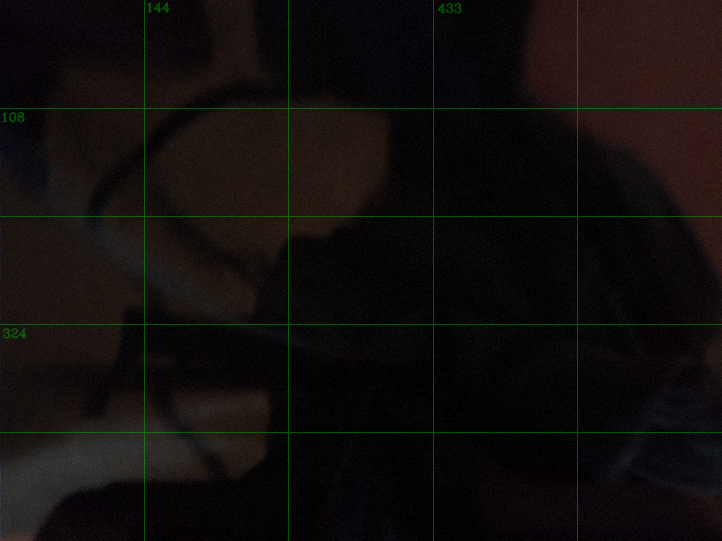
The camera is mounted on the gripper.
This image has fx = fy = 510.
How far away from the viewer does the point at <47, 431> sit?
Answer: About 0.164 m from the camera.
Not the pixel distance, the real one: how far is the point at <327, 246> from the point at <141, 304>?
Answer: Roughly 0.061 m.
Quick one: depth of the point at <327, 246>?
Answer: I'd estimate 0.144 m.
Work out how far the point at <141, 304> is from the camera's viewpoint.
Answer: Around 0.156 m.
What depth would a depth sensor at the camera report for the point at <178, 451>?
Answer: About 0.164 m from the camera.
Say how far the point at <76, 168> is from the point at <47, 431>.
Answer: My estimate is 0.084 m.
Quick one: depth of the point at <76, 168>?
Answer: Maybe 0.148 m.
